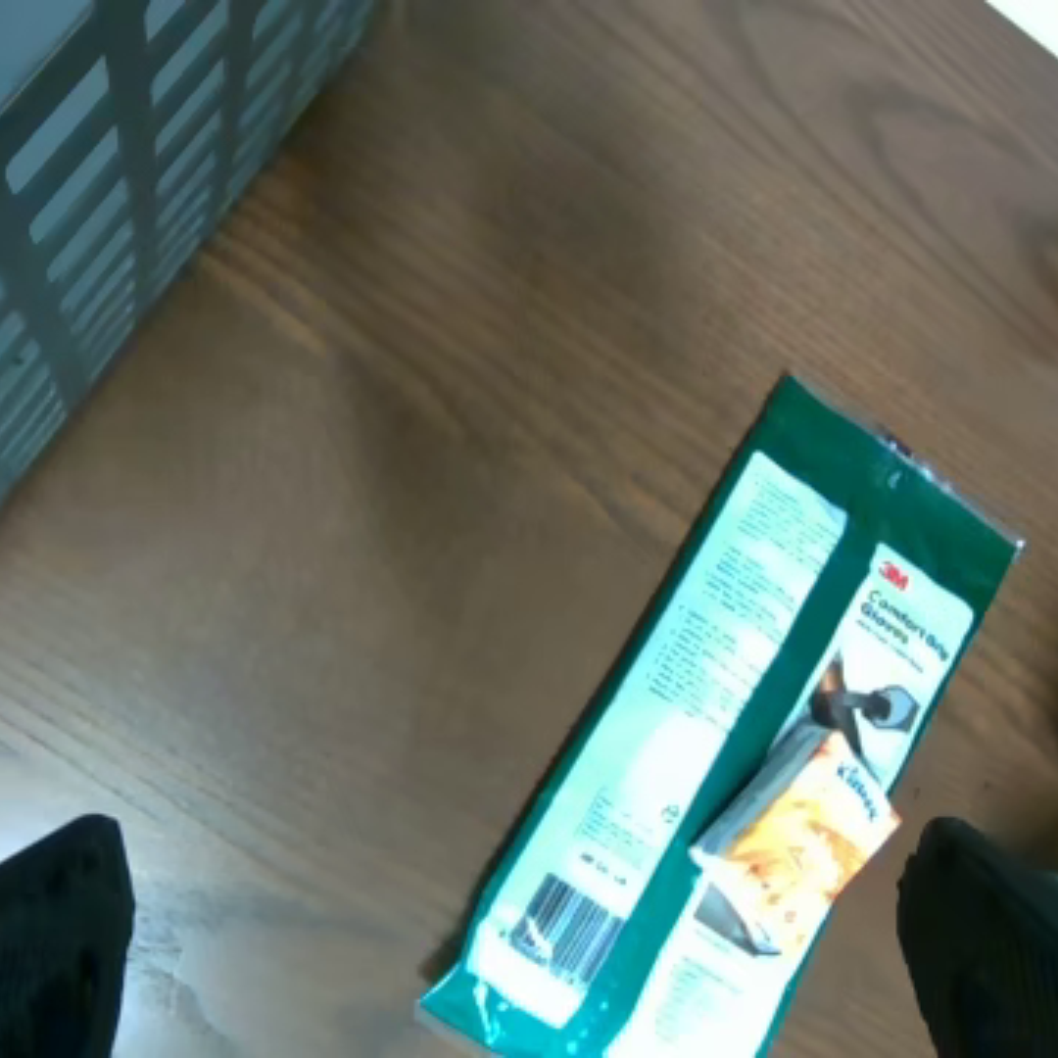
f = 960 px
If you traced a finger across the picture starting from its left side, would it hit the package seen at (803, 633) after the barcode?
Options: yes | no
yes
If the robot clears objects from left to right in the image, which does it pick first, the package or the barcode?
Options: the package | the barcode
the barcode
